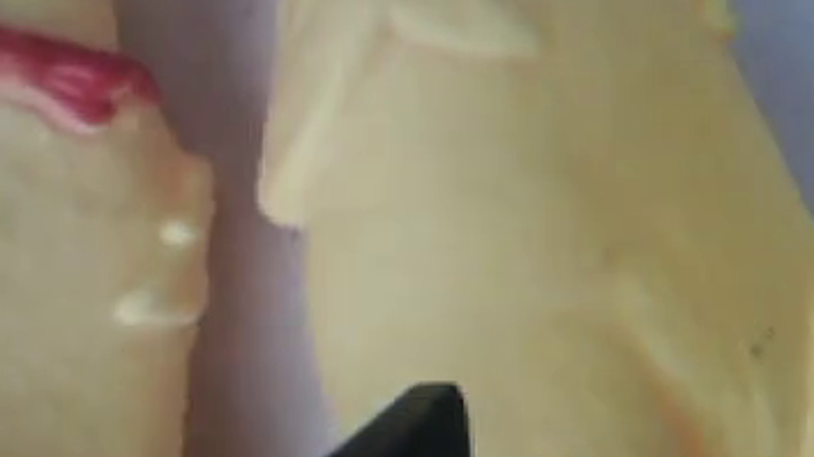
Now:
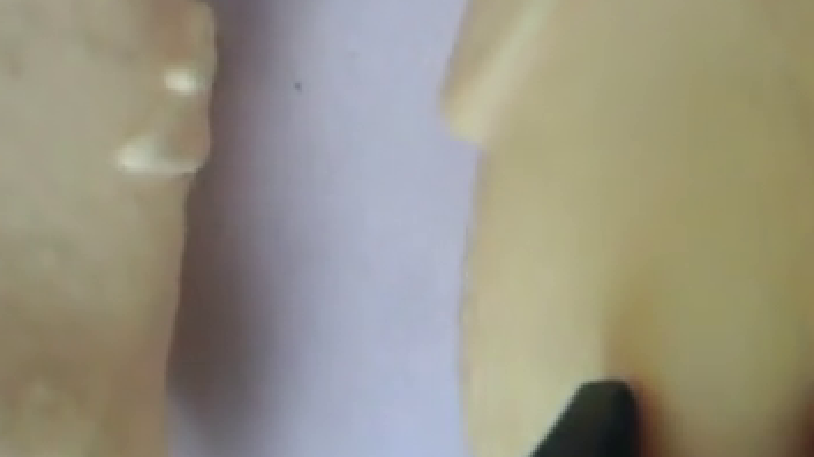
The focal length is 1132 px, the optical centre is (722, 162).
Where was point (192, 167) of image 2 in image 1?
[190, 318]
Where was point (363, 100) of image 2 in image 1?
hidden
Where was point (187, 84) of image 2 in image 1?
[183, 236]
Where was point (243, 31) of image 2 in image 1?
[242, 181]
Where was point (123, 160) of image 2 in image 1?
[119, 314]
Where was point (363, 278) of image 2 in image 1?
hidden
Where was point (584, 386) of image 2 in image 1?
moved
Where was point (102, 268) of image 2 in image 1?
[100, 423]
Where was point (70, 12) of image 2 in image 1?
[63, 172]
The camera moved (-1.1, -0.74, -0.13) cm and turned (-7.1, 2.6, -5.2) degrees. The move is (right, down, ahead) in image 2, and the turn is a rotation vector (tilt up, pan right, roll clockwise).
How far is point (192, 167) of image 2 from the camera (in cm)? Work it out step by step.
Match in image 1: (190, 318)
Lens distortion: small
With the camera's turn undone = (190, 318) rotated by (7.1, -2.6, 5.2) degrees = (124, 127)
Disparity in x = 124 - 192 = -68 px
Pixels from centre = 124 - 722 = -598 px
Depth = (focal length * move right - pixels from centre * move ahead) / disparity = (1132 * (-1.1) - (-598) * (-0.13)) / (-68) = (-1245.2 - 77.74) / (-68) = -1322.94 / (-68) = 19.5 cm
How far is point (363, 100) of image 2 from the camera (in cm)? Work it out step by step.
Match in image 1: hidden, so can't triangulate
Depth by eye: about 21.7 cm
